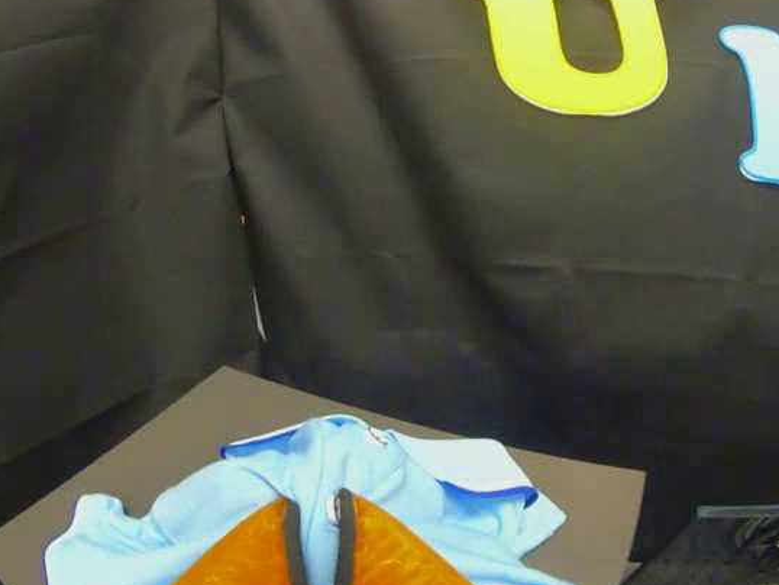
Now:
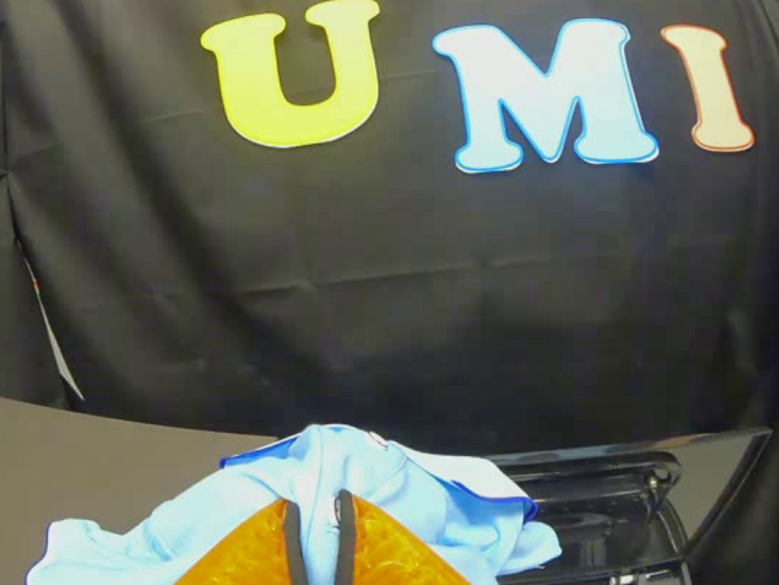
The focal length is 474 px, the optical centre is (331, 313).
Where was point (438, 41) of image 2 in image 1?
[724, 34]
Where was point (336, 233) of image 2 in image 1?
[609, 218]
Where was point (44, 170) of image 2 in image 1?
[269, 98]
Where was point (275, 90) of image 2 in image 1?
[556, 49]
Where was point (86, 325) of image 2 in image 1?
[298, 277]
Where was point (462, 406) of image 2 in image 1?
[680, 423]
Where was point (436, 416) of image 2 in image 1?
[648, 428]
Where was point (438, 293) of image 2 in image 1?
[696, 301]
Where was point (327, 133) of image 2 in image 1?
[612, 106]
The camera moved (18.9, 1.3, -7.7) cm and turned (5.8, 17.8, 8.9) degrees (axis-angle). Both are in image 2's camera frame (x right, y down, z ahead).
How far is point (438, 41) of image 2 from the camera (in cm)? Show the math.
In image 1: (724, 34)
Lens distortion: too large to triangulate
Depth ≈ 68.2 cm
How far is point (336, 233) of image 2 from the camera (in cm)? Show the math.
In image 1: (609, 218)
Lens distortion: too large to triangulate
Depth ≈ 86.3 cm
